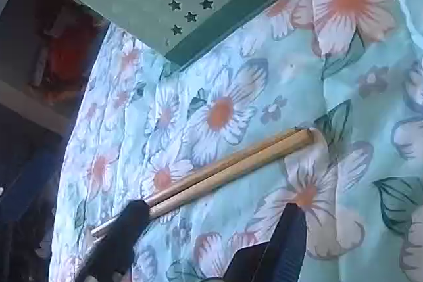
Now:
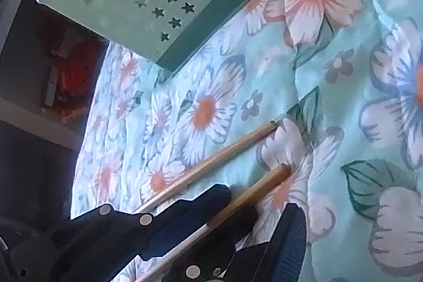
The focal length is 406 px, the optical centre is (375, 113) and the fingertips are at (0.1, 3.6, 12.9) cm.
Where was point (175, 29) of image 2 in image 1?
[190, 23]
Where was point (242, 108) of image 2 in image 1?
[262, 111]
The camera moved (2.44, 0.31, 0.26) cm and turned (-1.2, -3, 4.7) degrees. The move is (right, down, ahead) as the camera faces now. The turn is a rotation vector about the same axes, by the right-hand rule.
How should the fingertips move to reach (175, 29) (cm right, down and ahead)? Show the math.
In image 1: (190, 23)
Lens distortion: too large to triangulate
Estimated depth ≈ 28.4 cm
Right of the camera ≈ -15.6 cm
Down from the camera ≈ -6.6 cm
From the fingertips = (right, down, depth) - fingertips = (-15.6, -6.6, 28.4) - (0.1, 3.6, 12.9) = (-15.7, -10.2, 15.5) cm
Between the fingers? no
